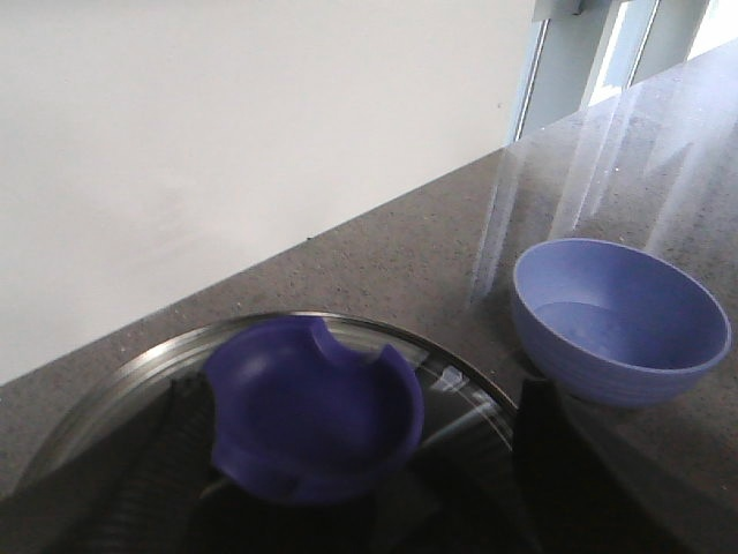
Estimate how much forward motion is left before the fingertips come level with the light blue bowl at (616,323). No need to be exact.
=> about 31 cm
How far laterally do the gripper fingers have to travel to be aligned with the light blue bowl at (616,323)? No need to be exact.
=> 20 cm right
